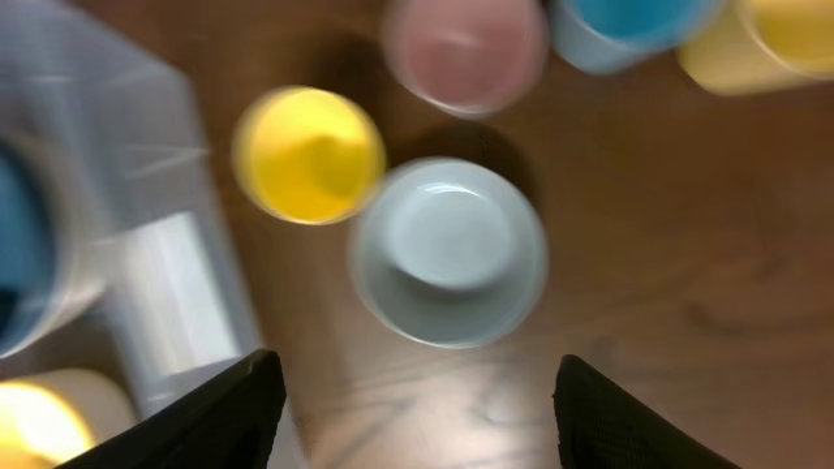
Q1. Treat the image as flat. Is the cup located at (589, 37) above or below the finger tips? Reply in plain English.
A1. In the image, the cup located at (589, 37) is above the finger tips.

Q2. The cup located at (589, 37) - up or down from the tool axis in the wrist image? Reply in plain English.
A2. Aiming the end effector at the cup located at (589, 37) requires, in the camera image, a move up.

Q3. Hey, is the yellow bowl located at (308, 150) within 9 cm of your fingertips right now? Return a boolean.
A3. False

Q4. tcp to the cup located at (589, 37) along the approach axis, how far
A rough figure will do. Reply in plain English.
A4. The gripper's remaining advance to be level with the cup located at (589, 37) is 17 cm.

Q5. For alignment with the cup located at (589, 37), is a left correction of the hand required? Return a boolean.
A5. False

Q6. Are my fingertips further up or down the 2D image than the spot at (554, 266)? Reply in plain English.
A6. In the 2D image, the fingertips appear further down.

